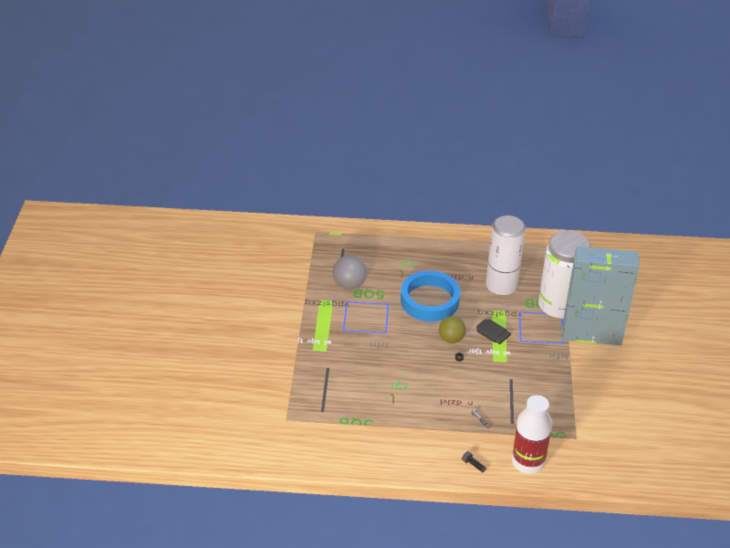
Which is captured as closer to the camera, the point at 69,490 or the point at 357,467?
the point at 357,467

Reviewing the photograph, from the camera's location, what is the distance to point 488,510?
107.45 inches

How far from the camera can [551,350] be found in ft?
6.20

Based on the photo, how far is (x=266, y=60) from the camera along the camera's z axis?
4124 mm

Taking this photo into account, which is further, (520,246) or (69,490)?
(69,490)

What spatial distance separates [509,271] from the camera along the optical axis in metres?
1.94

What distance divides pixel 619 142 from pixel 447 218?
688mm

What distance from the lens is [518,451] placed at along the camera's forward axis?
5.542 feet

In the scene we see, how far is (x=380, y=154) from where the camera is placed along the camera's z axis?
3731 millimetres

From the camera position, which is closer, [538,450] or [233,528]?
[538,450]

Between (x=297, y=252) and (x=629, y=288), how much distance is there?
22.49 inches

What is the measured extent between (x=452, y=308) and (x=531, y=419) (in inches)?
13.10

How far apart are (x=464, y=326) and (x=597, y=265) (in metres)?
0.23

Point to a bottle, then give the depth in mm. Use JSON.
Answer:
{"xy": [532, 436], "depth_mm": 1653}

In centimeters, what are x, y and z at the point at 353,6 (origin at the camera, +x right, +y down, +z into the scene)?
(-4.2, -98.2, 440.6)

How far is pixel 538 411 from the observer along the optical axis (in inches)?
64.25

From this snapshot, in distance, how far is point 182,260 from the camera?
6.678 ft

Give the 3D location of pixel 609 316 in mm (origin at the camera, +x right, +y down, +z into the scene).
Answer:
(379, 66, 1860)
